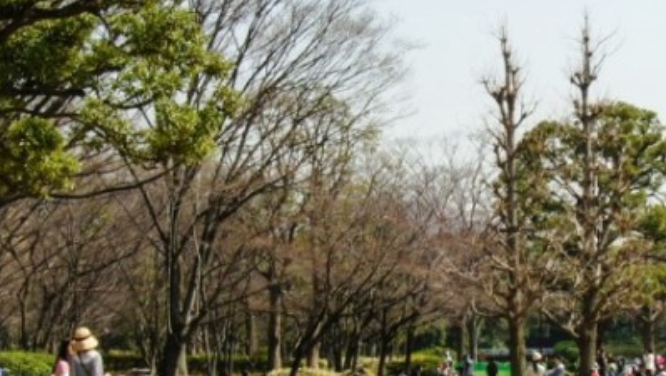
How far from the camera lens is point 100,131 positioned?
19149 mm

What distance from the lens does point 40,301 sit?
56.7 meters

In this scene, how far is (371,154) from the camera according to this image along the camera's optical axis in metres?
47.2

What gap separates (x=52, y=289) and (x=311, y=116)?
18719mm

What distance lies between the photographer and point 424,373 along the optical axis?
51.0 meters

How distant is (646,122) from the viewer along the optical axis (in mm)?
62987

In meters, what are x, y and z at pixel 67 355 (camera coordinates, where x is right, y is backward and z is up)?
(-3.08, -15.83, -1.94)

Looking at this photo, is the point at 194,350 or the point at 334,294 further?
the point at 194,350

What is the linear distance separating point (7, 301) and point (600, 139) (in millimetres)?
24401

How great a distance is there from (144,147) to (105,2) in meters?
2.44

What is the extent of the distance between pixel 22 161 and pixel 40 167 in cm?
27

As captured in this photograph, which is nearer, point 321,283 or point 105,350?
point 321,283

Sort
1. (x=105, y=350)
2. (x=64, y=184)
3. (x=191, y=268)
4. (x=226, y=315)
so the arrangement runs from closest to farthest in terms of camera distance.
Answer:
(x=64, y=184) < (x=191, y=268) < (x=226, y=315) < (x=105, y=350)

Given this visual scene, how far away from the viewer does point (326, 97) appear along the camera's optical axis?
35968 mm

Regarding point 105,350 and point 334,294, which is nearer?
point 334,294

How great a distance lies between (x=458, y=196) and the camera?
51635mm

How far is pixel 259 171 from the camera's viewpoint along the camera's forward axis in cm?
3623

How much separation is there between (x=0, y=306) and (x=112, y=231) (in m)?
10.4

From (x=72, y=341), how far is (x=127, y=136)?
437 centimetres

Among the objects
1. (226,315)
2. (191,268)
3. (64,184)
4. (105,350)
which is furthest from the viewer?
(105,350)

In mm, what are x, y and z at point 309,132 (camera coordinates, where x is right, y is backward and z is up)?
(-649, -38171, 1518)

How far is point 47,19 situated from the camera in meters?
18.4

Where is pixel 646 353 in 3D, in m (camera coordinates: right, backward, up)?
(14.22, -63.99, -7.53)
